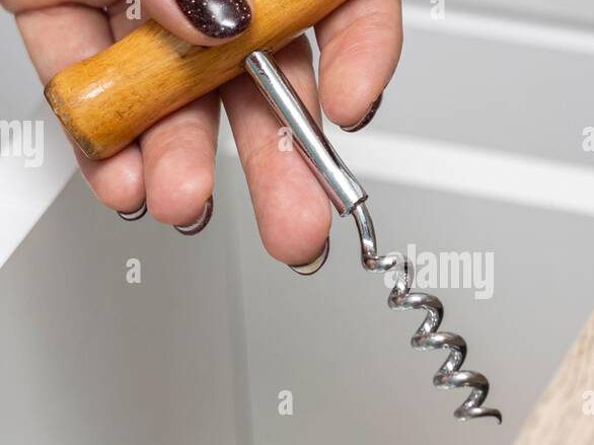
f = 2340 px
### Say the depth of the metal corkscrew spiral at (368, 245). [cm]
~50 cm.

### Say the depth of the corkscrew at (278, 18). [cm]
~48 cm.

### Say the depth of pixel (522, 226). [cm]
~56 cm.

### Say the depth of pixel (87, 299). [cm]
~56 cm.

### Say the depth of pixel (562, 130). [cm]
~72 cm.

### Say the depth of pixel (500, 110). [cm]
~73 cm.

